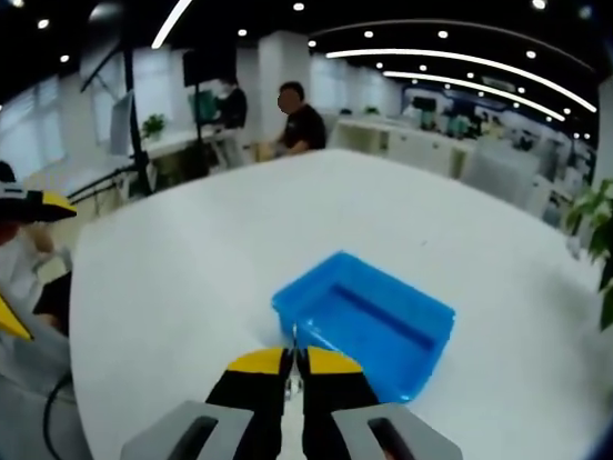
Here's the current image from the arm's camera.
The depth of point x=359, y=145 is eleven feet.
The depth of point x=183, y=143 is six feet.
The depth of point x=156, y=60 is eight feet.
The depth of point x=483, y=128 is eleven feet.
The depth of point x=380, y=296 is one foot.
